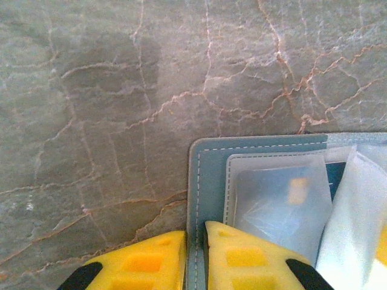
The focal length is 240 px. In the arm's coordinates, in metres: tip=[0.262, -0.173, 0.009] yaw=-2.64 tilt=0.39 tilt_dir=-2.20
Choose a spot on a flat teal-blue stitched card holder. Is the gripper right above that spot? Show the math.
Flat teal-blue stitched card holder: at (209, 175)
Spot straight below the gripper: (193, 233)
Offset right in the image ≈ 0.006 m
Offset up in the image ≈ 0.024 m
Image right, in the arm's axes = (cos(yaw), sin(yaw)) = (cos(-2.64), sin(-2.64)) = (-0.877, -0.481)
Image up, in the arm's axes = (-sin(yaw), cos(yaw)) = (0.481, -0.877)
Move = offset right × image right + offset up × image up = 0.006 × (-0.877, -0.481) + 0.024 × (0.481, -0.877) = (0.006, -0.024) m
Target = tip + move = (0.262, -0.173) + (0.006, -0.024) = (0.268, -0.197) m
Distance to move = √(0.006² + (-0.024)²) = 0.025 m
Lined up (within 0.02 m)? 0.025 ≥ 0.02, so no
